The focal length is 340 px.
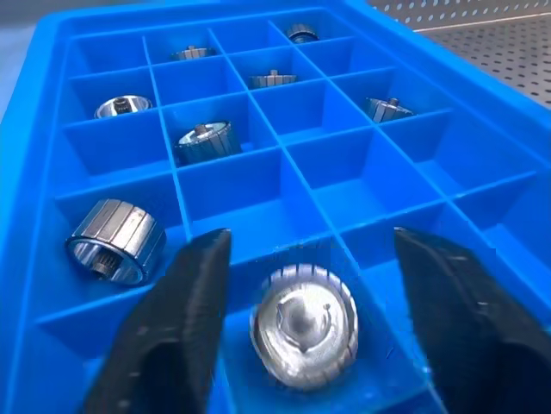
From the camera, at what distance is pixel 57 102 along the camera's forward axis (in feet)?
0.586

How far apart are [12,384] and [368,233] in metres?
0.125

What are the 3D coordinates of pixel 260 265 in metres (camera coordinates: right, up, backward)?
(-0.006, -0.021, -0.129)

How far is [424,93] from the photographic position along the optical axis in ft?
0.677

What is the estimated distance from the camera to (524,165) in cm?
15.7

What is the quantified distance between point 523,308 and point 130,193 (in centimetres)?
14.9

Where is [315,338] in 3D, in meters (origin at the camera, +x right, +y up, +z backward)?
(0.013, -0.043, -0.113)

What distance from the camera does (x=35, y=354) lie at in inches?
3.74

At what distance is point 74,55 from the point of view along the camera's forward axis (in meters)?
0.227

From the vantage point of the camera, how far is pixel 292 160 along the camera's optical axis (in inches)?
6.43

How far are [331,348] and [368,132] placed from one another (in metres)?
0.116

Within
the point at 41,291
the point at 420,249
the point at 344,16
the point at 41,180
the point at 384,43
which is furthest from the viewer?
the point at 344,16

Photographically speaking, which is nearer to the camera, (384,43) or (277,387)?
(277,387)

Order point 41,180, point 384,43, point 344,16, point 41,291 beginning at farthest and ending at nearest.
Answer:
point 344,16, point 384,43, point 41,180, point 41,291

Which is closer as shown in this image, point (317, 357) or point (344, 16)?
point (317, 357)

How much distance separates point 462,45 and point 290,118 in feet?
1.008

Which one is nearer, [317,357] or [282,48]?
[317,357]

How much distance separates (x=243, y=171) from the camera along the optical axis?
170 mm

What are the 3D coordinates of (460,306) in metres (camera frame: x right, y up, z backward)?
(0.037, -0.020, -0.067)

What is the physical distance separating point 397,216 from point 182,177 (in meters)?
0.098

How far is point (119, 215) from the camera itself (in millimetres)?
141

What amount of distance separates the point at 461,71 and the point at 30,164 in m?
0.215

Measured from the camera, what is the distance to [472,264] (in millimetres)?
74
